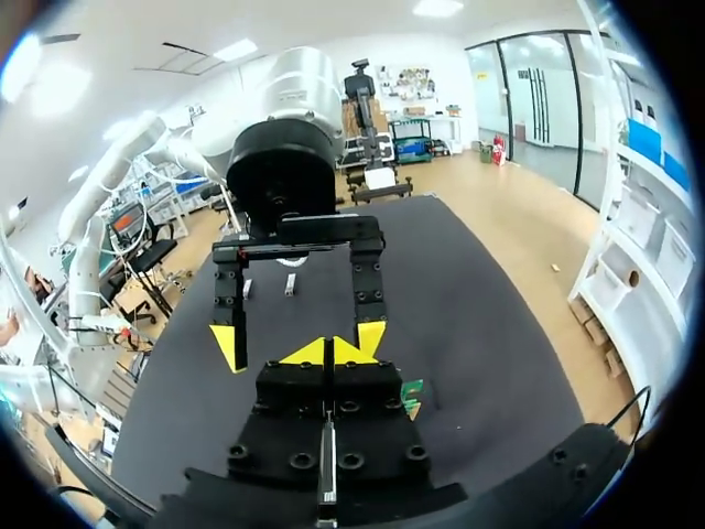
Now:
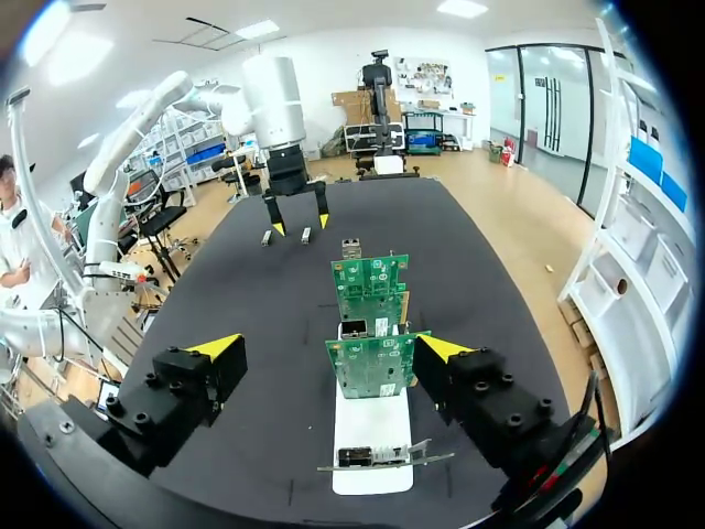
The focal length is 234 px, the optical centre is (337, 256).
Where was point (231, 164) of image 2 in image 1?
[219, 192]
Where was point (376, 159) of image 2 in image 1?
[366, 173]
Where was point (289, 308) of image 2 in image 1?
hidden
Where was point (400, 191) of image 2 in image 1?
[395, 215]
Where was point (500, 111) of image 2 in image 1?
[486, 110]
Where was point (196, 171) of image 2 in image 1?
[187, 199]
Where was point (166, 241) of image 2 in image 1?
[160, 276]
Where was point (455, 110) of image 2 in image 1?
[441, 114]
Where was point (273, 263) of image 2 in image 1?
[255, 322]
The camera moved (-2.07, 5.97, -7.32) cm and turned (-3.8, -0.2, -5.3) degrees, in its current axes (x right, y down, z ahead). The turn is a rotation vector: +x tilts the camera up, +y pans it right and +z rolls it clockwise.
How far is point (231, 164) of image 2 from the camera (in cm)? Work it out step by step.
Same point in image 1: (219, 192)
Lens distortion: too large to triangulate
Depth ≈ 218.0 cm
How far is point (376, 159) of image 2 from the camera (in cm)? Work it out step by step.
Same point in image 1: (366, 173)
Lens distortion: too large to triangulate
Depth ≈ 214.9 cm
